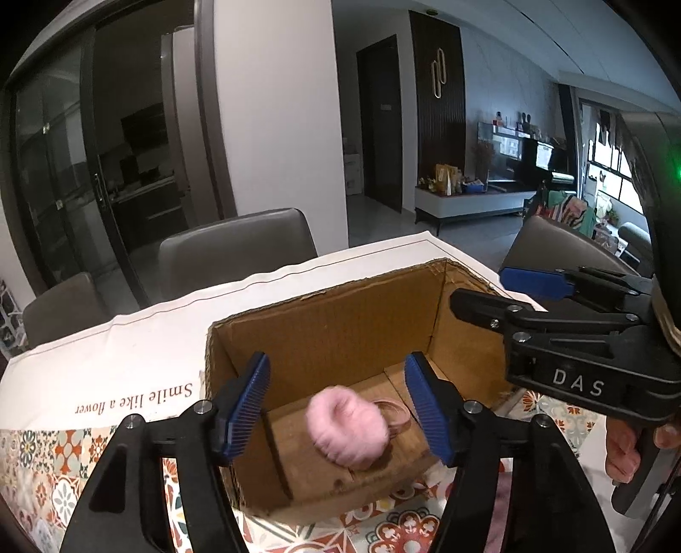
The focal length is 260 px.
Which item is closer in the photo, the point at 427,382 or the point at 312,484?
the point at 427,382

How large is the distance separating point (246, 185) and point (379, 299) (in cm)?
115.7

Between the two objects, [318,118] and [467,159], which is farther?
[467,159]

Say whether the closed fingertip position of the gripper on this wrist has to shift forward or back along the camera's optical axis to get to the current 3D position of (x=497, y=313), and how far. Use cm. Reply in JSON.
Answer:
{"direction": "back", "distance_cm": 2.4}

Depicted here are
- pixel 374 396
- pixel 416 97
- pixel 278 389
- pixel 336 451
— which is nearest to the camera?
pixel 336 451

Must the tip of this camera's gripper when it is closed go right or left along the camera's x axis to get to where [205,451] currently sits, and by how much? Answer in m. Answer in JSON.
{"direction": "left", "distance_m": 0.037}

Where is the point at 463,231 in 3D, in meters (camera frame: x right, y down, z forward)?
(1.252, -0.577, 2.350)

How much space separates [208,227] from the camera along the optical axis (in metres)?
0.53

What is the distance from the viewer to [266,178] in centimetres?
117.3

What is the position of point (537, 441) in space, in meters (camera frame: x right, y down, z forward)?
(0.062, 0.047, 0.053)

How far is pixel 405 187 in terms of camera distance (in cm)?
256.8

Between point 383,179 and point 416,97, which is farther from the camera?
point 383,179

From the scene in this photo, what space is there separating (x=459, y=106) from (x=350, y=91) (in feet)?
4.97

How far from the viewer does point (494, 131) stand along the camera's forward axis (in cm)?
221.5

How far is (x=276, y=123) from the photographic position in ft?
3.40

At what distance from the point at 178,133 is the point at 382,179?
2455 millimetres

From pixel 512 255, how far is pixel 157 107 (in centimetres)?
361.6

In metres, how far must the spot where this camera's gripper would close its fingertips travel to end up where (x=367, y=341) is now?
0.14

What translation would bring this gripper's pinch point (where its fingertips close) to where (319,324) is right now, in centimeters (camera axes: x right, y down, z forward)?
(-1.5, -0.4, 9.6)

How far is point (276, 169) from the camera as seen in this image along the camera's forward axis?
1.17m

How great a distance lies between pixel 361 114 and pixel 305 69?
2333 millimetres

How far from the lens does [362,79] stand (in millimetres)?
2504

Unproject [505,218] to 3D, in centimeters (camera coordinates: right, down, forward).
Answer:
(207.4, -88.2, 265.8)

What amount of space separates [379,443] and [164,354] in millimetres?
364

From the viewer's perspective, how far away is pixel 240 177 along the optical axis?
112.0cm

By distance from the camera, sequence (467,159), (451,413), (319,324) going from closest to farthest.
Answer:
(451,413), (319,324), (467,159)

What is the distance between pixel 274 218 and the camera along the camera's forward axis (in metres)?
0.55
